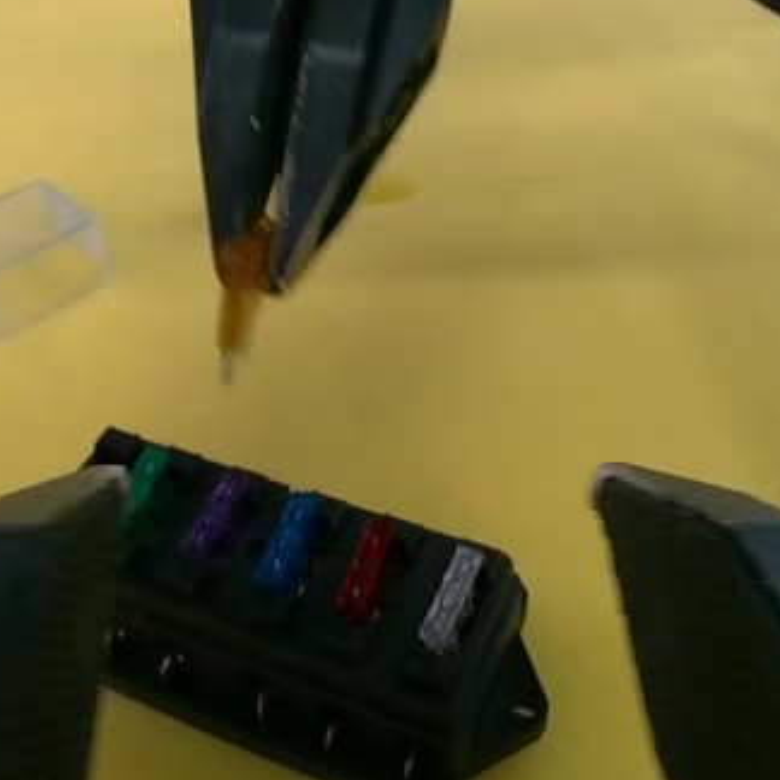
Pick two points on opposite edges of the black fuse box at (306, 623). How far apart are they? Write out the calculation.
True size: about 4.8 cm
Opposite edges: (264, 755), (346, 503)
Size in pixels = sqrt((346 - 264)^2 + (755 - 503)^2) = 265 px
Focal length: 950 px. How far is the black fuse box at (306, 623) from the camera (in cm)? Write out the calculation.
Distance from the camera = focal length * true size / size in pixels = 950 * 4.8 / 265 = 17.2 cm
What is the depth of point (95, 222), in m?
0.294
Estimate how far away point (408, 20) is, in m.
0.107
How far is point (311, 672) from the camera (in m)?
0.159
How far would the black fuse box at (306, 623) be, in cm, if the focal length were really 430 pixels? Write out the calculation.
Distance from the camera = focal length * true size / size in pixels = 430 * 4.8 / 265 = 7.8 cm
